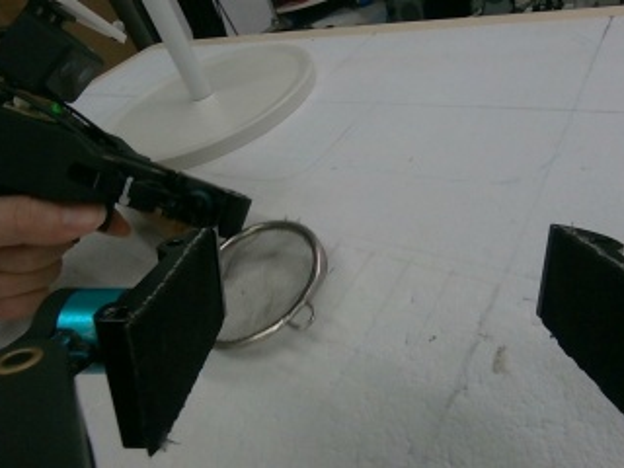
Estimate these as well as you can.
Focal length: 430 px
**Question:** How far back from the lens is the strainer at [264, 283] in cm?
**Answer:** 20.6 centimetres

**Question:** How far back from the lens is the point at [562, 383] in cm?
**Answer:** 13.0 centimetres

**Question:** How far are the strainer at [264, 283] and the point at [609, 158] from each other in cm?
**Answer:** 17.6 centimetres

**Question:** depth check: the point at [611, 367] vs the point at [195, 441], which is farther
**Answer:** the point at [195, 441]

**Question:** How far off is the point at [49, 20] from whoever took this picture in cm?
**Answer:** 19.4 centimetres

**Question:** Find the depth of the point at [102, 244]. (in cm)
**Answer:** 27.9 centimetres

